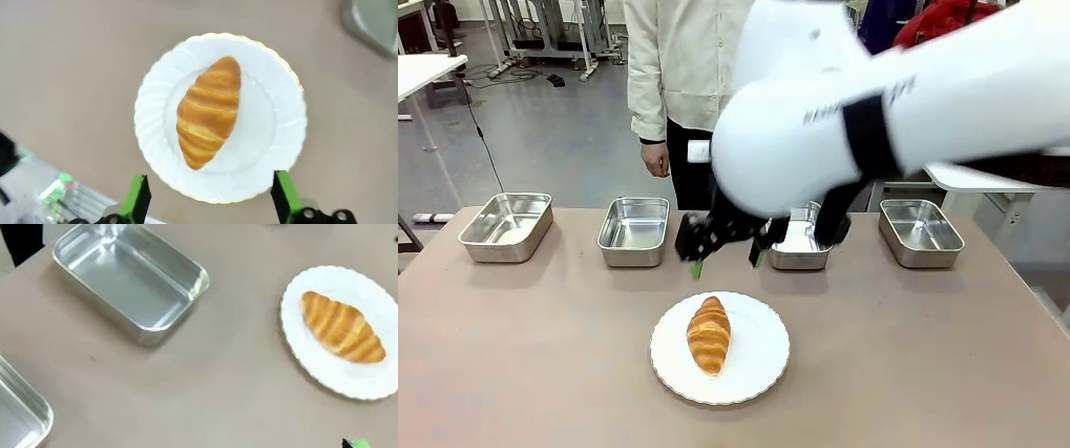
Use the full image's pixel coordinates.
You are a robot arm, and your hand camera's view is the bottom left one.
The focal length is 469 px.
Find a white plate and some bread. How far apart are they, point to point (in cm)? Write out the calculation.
White plate: at (326, 373), depth ~ 60.5 cm
Bread: at (341, 327), depth ~ 62.2 cm
Offset across the image ~ 6.9 cm
Depth offset = 62.2 - 60.5 = 1.7 cm
Straight-line distance = sqrt(offset across the image**2 + depth offset**2) = sqrt(6.9**2 + 1.7**2) = 7.1 cm
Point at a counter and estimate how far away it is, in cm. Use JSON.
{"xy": [197, 405], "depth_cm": 56.3}
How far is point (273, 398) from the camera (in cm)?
58.7
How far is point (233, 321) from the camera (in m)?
0.635
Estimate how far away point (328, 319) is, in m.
0.632
